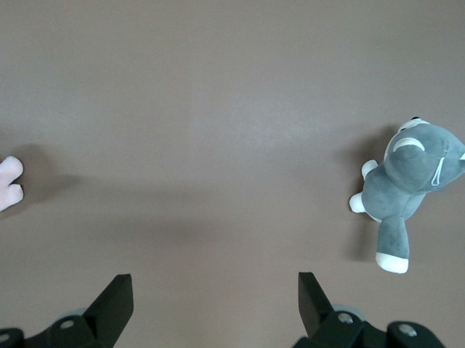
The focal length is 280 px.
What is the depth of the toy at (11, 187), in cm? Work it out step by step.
Physical span ≈ 9.6 cm
Opposite edges: (11, 156), (11, 205)
Span in the image = 205 - 156 = 49 px
Distance from the camera = focal length × physical span / span in the image = 280 × 9.6 / 49 = 54.9 cm
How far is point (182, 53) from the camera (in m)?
0.55
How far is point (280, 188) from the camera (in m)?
0.58
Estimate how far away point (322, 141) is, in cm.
57.5
